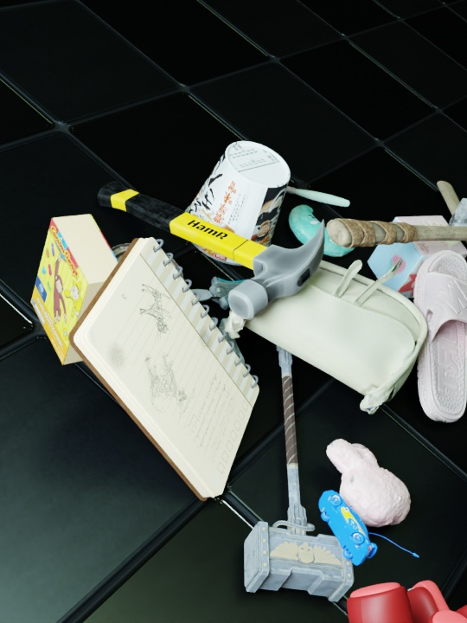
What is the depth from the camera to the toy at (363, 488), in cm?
84.4
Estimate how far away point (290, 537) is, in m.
0.831
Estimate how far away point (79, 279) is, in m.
0.790
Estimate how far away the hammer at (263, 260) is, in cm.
93.8
